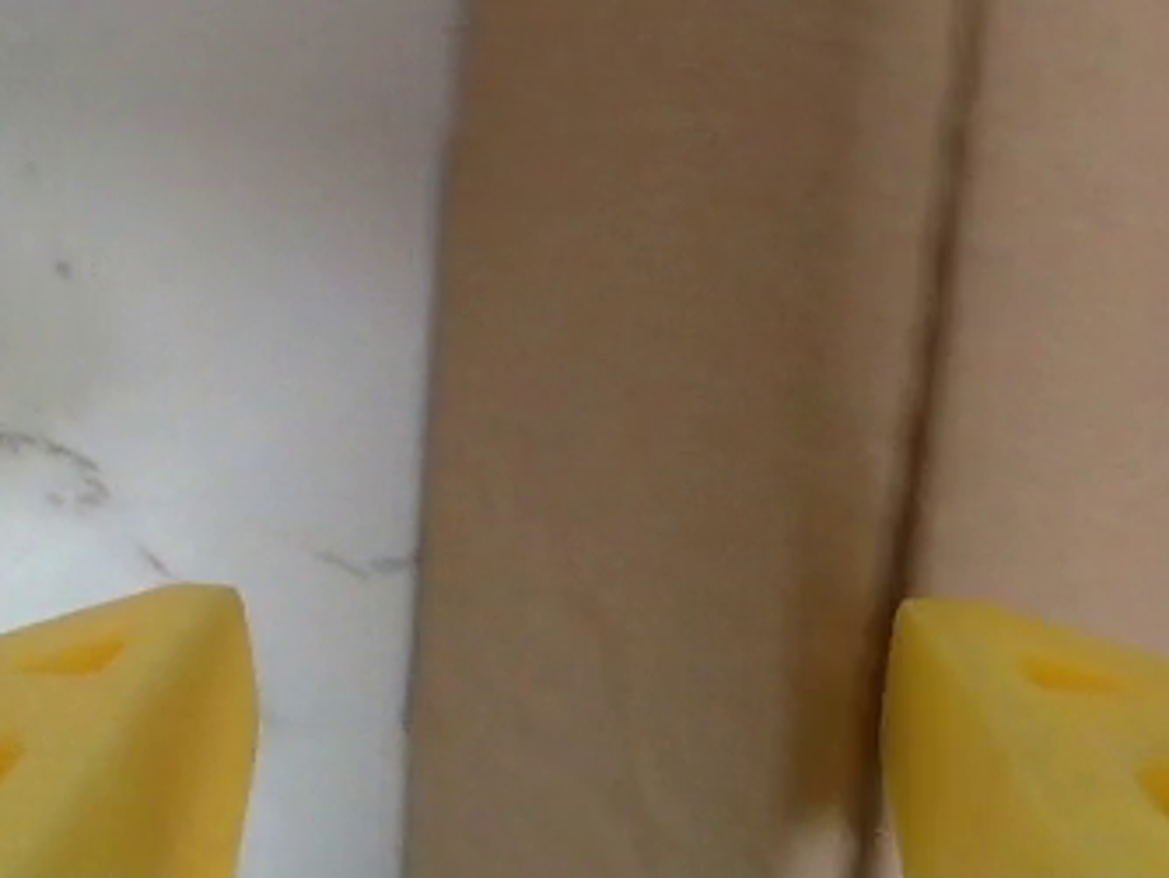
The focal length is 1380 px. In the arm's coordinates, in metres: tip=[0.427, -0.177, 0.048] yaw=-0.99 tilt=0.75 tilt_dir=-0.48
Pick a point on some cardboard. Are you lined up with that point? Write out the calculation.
Cardboard: at (1076, 106)
Going straight down, the gripper lands at: (321, 509)
Offset right in the picture ≈ 0.031 m
Offset up in the picture ≈ 0.038 m
Picture right, in the arm's axes = (cos(yaw), sin(yaw)) = (cos(-0.99), sin(-0.99)) = (0.549, -0.836)
Picture up, in the arm's axes = (-sin(yaw), cos(yaw)) = (0.836, 0.549)
Move = offset right * picture right + offset up * picture up = 0.031 * (0.549, -0.836) + 0.038 * (0.836, 0.549) = (0.049, -0.005) m
Target = tip + move = (0.427, -0.177) + (0.049, -0.005) = (0.476, -0.182) m
Length of the move = sqrt(0.049^2 + (-0.005)^2) = 0.049 m
Lined up (within 0.02 m)? 0.049 >= 0.02, so no
